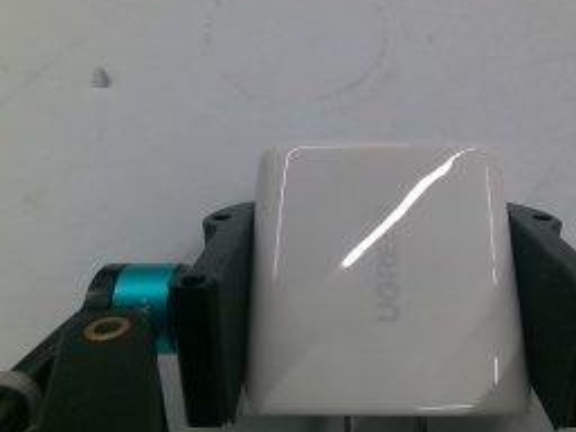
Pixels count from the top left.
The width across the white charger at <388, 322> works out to four centimetres.
